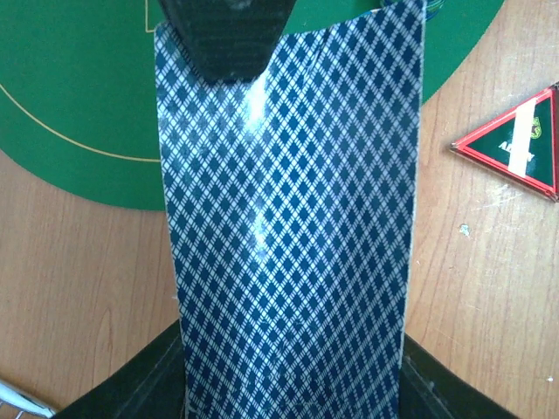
Question: Please verify whether the lens is less than 0.6 m from pixel [27, 367]. Write 1 for yes and 0 for no.
Answer: 1

Question: Please verify whether the lens is less than 0.09 m from pixel [433, 350]. Write 1 for yes and 0 for no.
Answer: 0

Question: Please verify whether the lens is less than 0.04 m from pixel [268, 42]. Write 1 for yes and 0 for no.
Answer: 0

Question: Please verify whether the lens is less than 0.09 m from pixel [453, 231]. Write 1 for yes and 0 for no.
Answer: 0

Question: Please verify whether the lens is less than 0.16 m from pixel [482, 336]. Write 1 for yes and 0 for no.
Answer: 0

Question: Please verify whether the lens is less than 0.05 m from pixel [393, 193]. Write 1 for yes and 0 for no.
Answer: 0

Question: how far is pixel [482, 336] from pixel [393, 193] in real life
Answer: The Euclidean distance from pixel [393, 193] to pixel [482, 336] measures 0.180 m.

Question: Estimate the camera's range to pixel [471, 182].
Answer: The camera sees pixel [471, 182] at a depth of 0.204 m.

